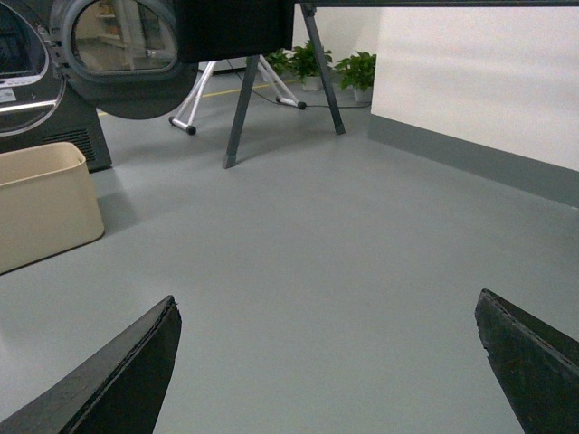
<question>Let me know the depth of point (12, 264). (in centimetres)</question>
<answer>93.2 cm.</answer>
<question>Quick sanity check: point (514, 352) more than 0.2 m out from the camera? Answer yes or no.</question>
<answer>No.</answer>
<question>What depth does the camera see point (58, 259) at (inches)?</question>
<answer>38.7 in.</answer>
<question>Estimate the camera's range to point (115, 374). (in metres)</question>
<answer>0.070 m.</answer>
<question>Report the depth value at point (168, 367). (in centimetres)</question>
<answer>9.2 cm.</answer>
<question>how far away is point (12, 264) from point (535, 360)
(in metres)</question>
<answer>1.158 m.</answer>
